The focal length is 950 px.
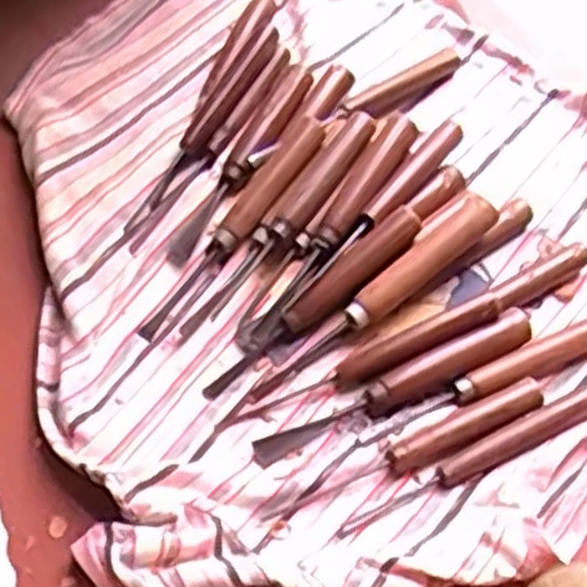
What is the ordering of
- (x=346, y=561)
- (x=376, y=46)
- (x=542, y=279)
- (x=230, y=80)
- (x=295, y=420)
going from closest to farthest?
1. (x=346, y=561)
2. (x=295, y=420)
3. (x=542, y=279)
4. (x=230, y=80)
5. (x=376, y=46)

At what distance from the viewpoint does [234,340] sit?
60.3cm

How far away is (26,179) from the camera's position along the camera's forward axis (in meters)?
0.650

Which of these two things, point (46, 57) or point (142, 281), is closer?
point (142, 281)

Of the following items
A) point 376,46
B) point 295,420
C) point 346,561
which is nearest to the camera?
point 346,561

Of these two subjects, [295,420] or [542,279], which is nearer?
[295,420]

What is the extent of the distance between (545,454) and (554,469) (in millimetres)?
10

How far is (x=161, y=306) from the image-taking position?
0.611 meters

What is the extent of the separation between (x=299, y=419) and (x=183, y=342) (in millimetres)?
87

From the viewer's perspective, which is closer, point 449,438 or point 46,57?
point 449,438

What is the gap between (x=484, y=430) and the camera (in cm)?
58.4

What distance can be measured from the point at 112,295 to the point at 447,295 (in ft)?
0.727

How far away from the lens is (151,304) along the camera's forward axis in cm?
61.2

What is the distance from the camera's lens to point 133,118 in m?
0.703

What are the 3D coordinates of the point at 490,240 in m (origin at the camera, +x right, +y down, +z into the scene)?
(0.134, -0.036, 0.652)

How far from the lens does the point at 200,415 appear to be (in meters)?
0.575

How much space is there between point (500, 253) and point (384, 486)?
0.646ft

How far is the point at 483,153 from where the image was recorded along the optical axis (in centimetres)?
76.1

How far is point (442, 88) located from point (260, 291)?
262 mm

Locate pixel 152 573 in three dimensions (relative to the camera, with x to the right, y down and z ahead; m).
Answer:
(-0.075, 0.149, 0.499)

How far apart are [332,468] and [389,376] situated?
6.7cm

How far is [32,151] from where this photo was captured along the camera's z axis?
0.647m

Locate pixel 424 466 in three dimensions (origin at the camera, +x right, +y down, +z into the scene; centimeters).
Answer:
(7.9, 10.4, 56.8)
